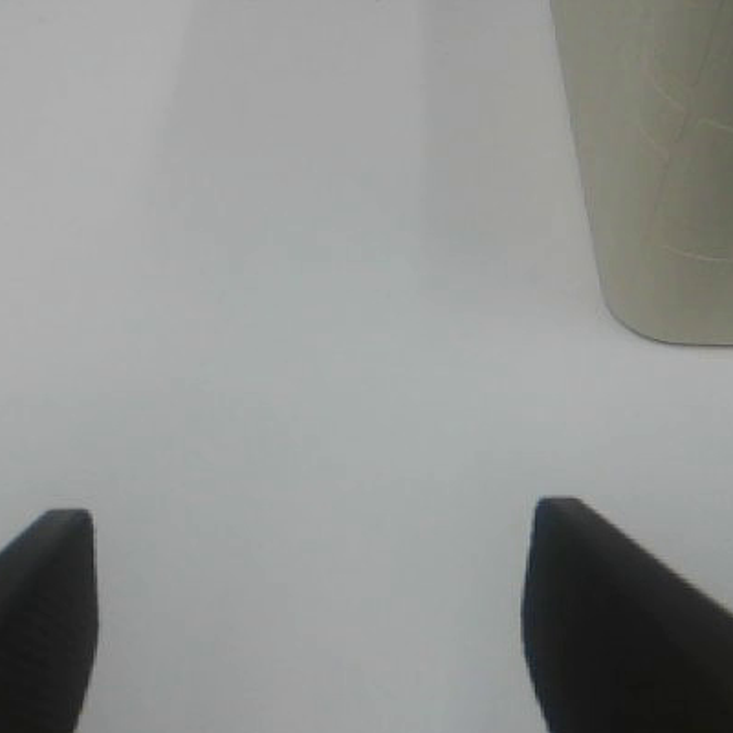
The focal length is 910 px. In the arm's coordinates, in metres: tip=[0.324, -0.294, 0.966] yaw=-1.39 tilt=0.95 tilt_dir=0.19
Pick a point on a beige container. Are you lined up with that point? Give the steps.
Beige container: pixel (724, 143)
Where the gripper would land if lowered straight down: below the picture
Error right in the picture ≈ 0.151 m
Error up in the picture ≈ 0.194 m
Picture right, in the arm's axes = (cos(yaw), sin(yaw)) = (cos(-1.39), sin(-1.39)) = (0.180, -0.984)
Picture up, in the arm's axes = (-sin(yaw), cos(yaw)) = (0.984, 0.180)
Move = error right × picture right + error up × picture up = 0.151 × (0.180, -0.984) + 0.194 × (0.984, 0.180) = (0.218, -0.114) m
New position = tip + move = (0.324, -0.294) + (0.218, -0.114) = (0.542, -0.408) m
Length of the move = √(0.218² + (-0.114)²) = 0.246 m
Lined up (within 0.02 m)? 0.246 ≥ 0.02, so no
